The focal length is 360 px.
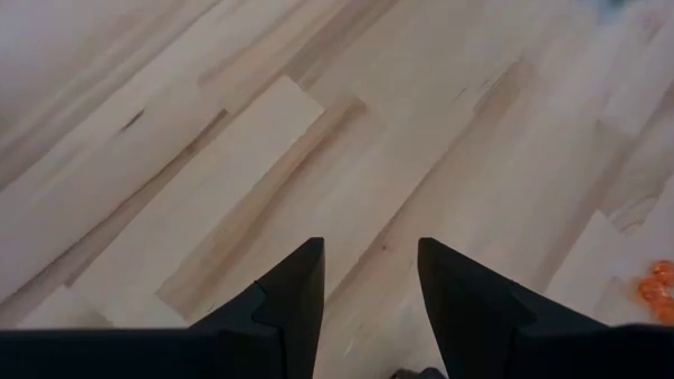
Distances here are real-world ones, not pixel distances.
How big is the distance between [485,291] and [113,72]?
0.278 m

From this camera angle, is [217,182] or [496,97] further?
[496,97]

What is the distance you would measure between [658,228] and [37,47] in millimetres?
522

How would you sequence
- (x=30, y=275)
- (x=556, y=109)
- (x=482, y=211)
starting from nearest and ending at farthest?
(x=30, y=275), (x=482, y=211), (x=556, y=109)

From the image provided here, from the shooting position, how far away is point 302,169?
26.9 centimetres

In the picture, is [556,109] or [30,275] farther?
[556,109]

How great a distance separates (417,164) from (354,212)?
64mm

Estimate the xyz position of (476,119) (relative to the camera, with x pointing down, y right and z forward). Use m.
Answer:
(-0.059, 0.118, 0.303)

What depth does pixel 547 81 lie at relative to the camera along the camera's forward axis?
0.322m

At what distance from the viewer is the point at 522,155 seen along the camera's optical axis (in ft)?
1.009

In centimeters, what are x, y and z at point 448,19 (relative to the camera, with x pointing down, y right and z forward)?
(-14.6, 9.6, 31.0)

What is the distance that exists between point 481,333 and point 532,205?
273 mm

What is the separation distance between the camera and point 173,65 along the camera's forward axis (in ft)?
0.856

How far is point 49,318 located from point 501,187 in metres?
0.336

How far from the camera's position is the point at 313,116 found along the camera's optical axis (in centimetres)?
27.6

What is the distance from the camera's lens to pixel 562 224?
0.307m

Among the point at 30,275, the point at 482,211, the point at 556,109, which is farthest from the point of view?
the point at 556,109

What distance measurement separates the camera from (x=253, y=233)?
0.842ft

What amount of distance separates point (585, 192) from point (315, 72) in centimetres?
25.7

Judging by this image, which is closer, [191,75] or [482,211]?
[191,75]

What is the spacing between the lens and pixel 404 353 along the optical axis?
266mm

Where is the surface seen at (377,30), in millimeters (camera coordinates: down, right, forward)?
(-129, 33, 296)

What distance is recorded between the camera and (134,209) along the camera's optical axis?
24.4 centimetres
